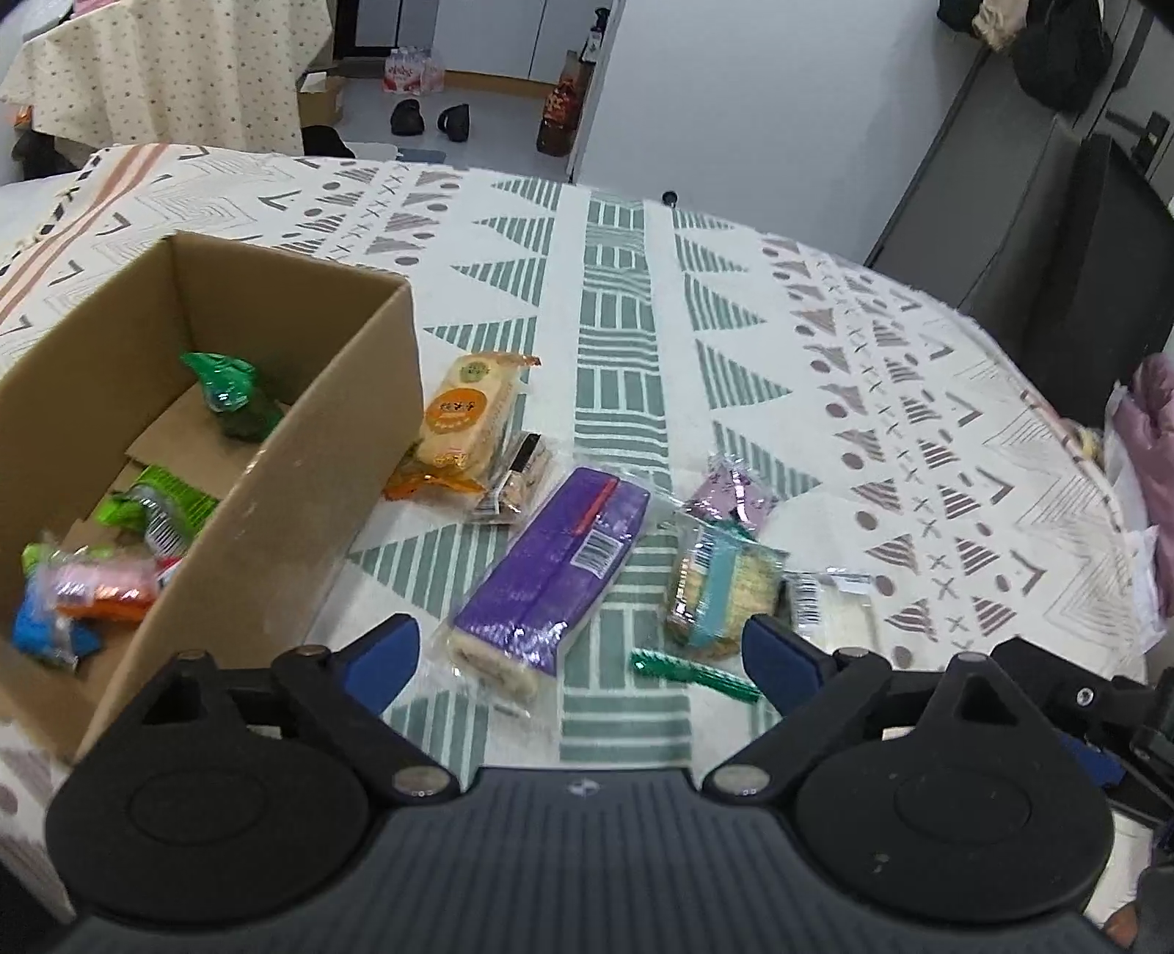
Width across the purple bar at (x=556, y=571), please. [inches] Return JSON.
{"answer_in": 1.7}
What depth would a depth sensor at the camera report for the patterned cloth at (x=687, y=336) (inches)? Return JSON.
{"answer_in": 15.1}
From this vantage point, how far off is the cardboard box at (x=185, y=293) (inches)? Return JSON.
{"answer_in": 8.6}
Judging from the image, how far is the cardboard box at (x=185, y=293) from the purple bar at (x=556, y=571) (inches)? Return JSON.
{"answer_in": 9.5}
